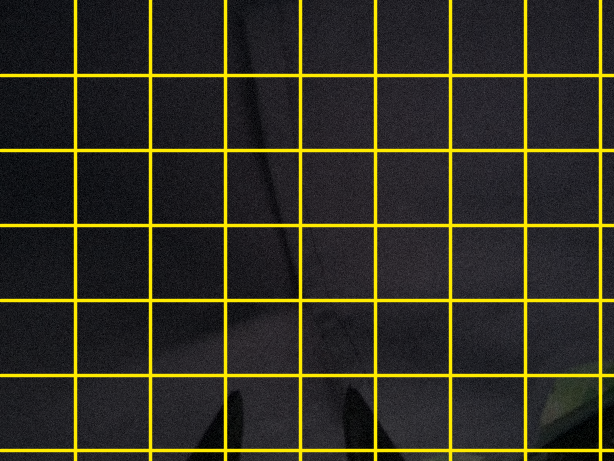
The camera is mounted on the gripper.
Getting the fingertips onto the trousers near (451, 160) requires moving 7 centimetres to the right, 7 centimetres up and 6 centimetres forward.
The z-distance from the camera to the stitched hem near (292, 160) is 11 centimetres.
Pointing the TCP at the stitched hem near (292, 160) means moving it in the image up.
